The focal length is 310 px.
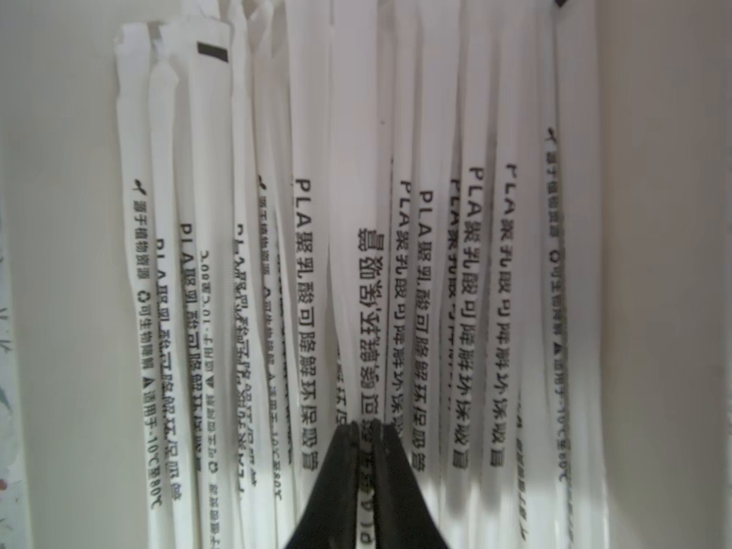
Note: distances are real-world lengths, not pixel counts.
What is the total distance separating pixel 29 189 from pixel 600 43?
18.0 centimetres

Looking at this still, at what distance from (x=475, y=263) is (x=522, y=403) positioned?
0.165 ft

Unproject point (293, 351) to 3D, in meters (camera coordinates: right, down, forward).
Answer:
(-0.027, 0.027, 0.115)

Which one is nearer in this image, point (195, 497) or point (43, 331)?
point (43, 331)

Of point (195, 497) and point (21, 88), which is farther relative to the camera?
point (195, 497)

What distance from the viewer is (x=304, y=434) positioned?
117 mm

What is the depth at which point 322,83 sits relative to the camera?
0.105m

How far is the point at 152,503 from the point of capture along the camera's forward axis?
117mm

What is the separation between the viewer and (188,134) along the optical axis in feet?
0.370

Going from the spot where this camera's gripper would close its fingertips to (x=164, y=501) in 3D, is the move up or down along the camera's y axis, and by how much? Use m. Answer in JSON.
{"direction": "down", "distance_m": 0.032}

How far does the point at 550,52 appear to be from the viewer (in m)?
0.096

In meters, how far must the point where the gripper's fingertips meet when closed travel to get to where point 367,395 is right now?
0.018

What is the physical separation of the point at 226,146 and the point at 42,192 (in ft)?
0.188

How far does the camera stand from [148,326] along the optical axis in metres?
0.114

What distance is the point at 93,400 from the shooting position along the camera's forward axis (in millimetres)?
106

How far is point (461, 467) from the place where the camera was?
0.382ft

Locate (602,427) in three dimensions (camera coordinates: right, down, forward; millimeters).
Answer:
(81, 49, 107)

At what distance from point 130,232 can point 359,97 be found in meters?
0.092

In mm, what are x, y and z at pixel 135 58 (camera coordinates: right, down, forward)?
(-82, -71, 107)

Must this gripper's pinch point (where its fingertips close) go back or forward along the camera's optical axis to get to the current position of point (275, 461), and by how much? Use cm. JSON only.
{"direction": "forward", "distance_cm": 2.8}

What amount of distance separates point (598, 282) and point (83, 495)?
7.27 inches

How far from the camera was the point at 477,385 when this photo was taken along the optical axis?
4.49 inches

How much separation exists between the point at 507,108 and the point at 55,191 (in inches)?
5.84

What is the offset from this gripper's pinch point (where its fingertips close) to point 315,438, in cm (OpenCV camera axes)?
(-1.9, 0.9, 2.2)
